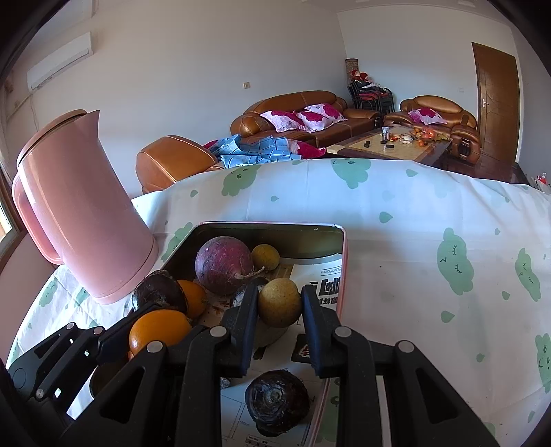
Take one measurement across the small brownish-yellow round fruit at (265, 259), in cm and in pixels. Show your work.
Actual span ≈ 2.5 cm
Opposite edges: (263, 243), (268, 270)
Span in pixels = √((268 - 263)² + (270 - 243)²) = 27 px
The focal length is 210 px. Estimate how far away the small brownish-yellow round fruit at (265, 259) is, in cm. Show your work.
Distance = focal length × actual span / span in pixels = 210 × 2.5 / 27 = 19.4 cm
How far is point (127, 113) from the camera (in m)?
1.47
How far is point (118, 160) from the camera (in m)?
1.63
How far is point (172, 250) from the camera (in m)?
0.26
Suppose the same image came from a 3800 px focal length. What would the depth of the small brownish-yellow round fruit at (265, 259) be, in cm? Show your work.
Distance = focal length × actual span / span in pixels = 3800 × 2.5 / 27 = 351.9 cm
